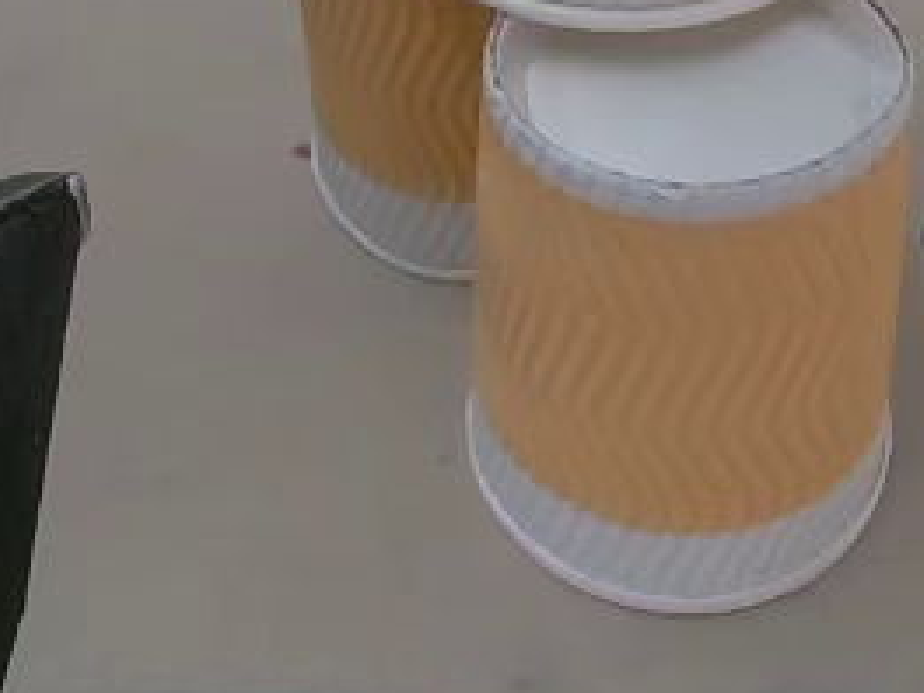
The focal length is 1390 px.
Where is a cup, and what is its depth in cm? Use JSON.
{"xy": [691, 190], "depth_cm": 16.0}
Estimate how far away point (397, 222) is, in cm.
25.4
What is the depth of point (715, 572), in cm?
19.6
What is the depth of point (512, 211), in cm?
17.7
